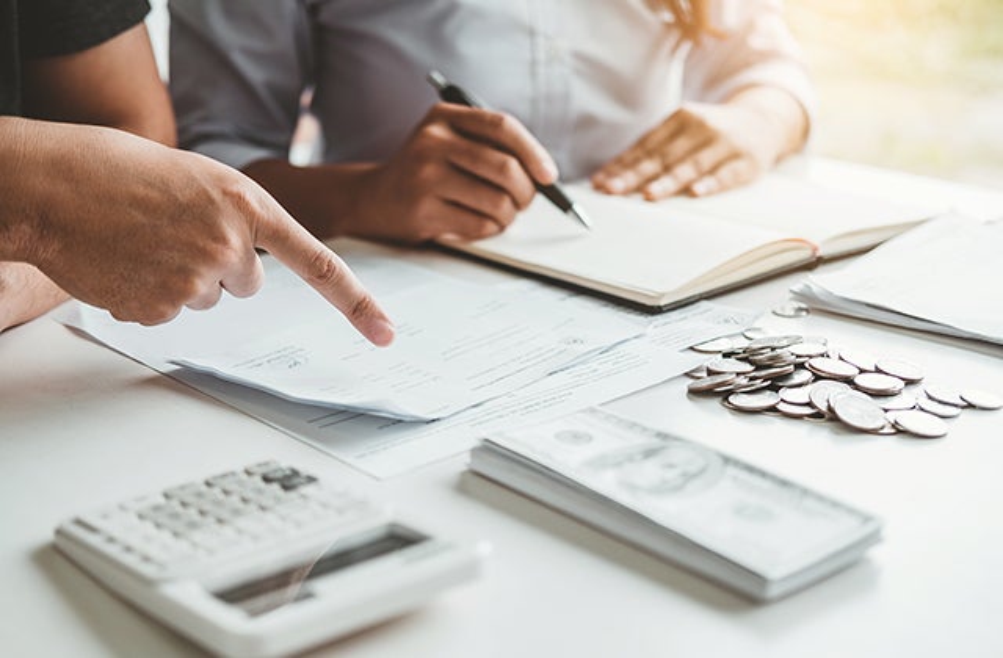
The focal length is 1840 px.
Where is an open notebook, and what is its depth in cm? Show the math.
Position in the image: (693, 240)
Edges: (448, 245), (937, 212)
Size in the image = sqrt((937 - 448)^2 + (245 - 212)^2) = 490 px
Physical size ≈ 25.5 cm
Depth = focal length * physical size / size in the image = 1840 * 25.5 / 490 = 95.8 cm
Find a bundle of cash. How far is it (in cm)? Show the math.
Position in the image: (680, 500)
Edges: (486, 441), (859, 556)
Size in the image = sqrt((859 - 486)^2 + (556 - 441)^2) = 390 px
Physical size ≈ 14.1 cm
Depth = focal length * physical size / size in the image = 1840 * 14.1 / 390 = 66.5 cm
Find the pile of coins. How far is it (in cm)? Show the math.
Position in the image: (828, 384)
Edges: (693, 368), (1000, 406)
Size in the image = sqrt((1000 - 693)^2 + (406 - 368)^2) = 309 px
Physical size ≈ 13.1 cm
Depth = focal length * physical size / size in the image = 1840 * 13.1 / 309 = 78.0 cm
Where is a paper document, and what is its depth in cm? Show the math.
Position in the image: (461, 426)
Edges: (66, 323), (748, 323)
Size in the image = 748 - 66 = 682 px
Physical size ≈ 29.3 cm
Depth = focal length * physical size / size in the image = 1840 * 29.3 / 682 = 79.0 cm
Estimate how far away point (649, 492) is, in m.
0.665
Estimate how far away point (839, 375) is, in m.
0.782
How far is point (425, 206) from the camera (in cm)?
97.7
